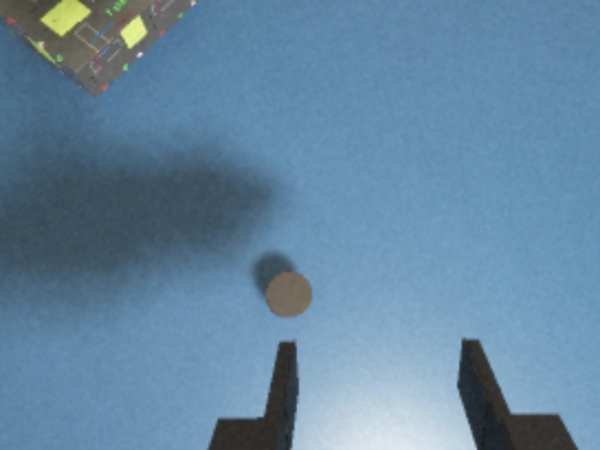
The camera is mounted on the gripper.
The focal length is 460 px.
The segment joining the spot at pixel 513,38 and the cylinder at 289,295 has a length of 30 centimetres.
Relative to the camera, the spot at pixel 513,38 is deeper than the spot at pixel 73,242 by 6 centimetres.
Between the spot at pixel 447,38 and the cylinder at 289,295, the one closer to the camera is the cylinder at 289,295.
